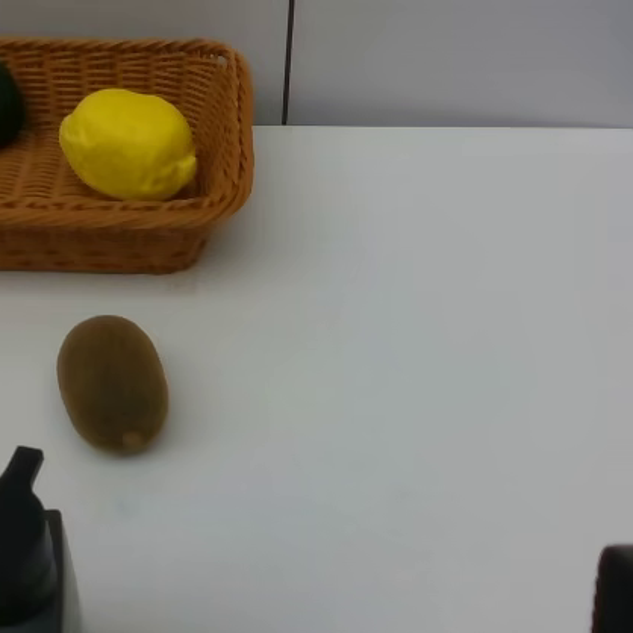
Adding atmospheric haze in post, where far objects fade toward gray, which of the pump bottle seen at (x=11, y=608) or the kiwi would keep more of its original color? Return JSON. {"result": "the pump bottle"}
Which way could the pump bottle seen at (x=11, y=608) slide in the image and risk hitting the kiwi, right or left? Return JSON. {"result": "right"}
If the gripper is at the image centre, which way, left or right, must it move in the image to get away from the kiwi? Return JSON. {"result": "right"}
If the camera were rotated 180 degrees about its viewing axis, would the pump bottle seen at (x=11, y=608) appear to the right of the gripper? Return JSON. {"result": "yes"}
